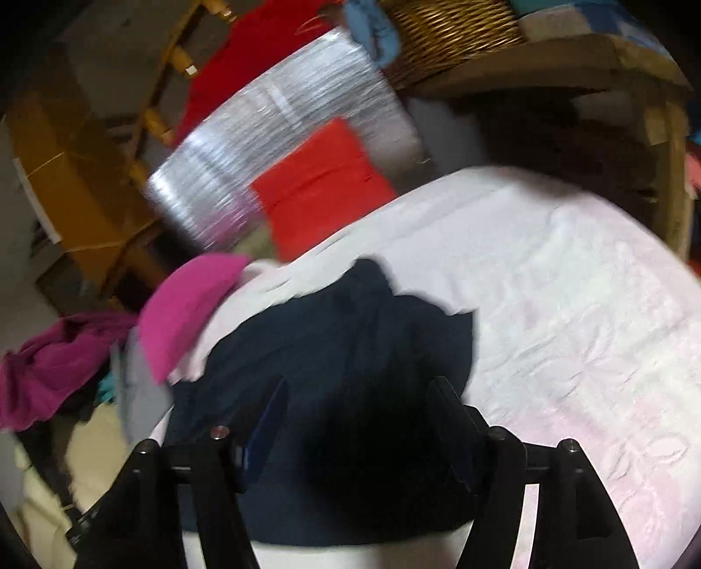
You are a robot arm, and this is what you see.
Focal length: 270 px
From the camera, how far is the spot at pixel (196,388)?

37.9 centimeters

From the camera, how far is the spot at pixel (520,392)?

20.0 centimeters

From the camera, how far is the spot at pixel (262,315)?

35.5 centimeters

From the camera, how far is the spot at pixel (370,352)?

24.4 centimeters

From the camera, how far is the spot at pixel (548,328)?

22.1 centimeters

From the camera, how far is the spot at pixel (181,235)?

98.7 centimeters

